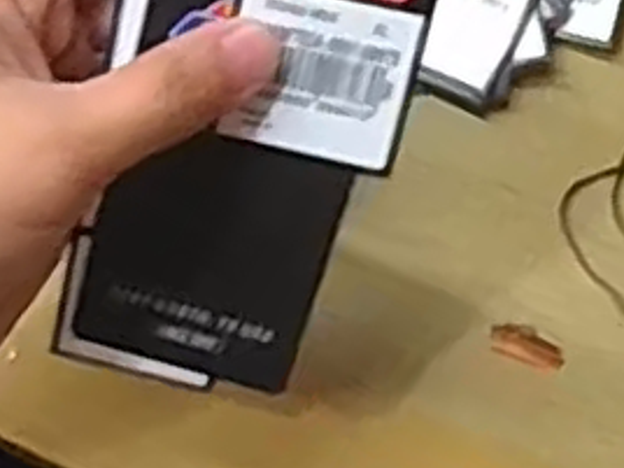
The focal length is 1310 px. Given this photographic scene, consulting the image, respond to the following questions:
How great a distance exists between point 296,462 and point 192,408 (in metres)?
0.029

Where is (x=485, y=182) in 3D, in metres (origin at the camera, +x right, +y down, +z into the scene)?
(0.046, -0.014, 0.365)

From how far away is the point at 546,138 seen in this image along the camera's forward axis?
0.372 m

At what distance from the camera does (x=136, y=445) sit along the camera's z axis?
1.072ft

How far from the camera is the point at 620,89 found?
1.246 ft

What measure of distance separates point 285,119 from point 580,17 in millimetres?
149

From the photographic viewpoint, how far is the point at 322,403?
0.337 metres

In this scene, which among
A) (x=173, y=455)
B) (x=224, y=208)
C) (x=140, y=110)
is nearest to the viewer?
(x=140, y=110)

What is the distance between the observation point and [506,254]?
0.360 metres

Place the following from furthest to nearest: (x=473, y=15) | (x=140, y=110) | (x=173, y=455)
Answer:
(x=473, y=15)
(x=173, y=455)
(x=140, y=110)

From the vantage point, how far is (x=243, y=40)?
0.828ft

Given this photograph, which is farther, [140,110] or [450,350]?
[450,350]

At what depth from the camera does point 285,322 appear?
0.286 m

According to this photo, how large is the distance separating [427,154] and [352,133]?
0.104 meters

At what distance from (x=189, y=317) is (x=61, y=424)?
60mm

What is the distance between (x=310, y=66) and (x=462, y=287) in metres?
0.114

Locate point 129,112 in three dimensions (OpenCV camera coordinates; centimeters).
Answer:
(-3.3, -2.2, 23.9)

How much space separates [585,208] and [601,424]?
0.190 ft

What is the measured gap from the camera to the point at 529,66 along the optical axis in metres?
0.379

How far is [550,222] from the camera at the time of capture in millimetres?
364

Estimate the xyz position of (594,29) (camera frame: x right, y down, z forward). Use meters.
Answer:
(0.079, -0.058, 0.384)

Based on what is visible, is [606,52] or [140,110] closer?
[140,110]

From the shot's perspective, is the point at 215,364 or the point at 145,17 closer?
the point at 145,17
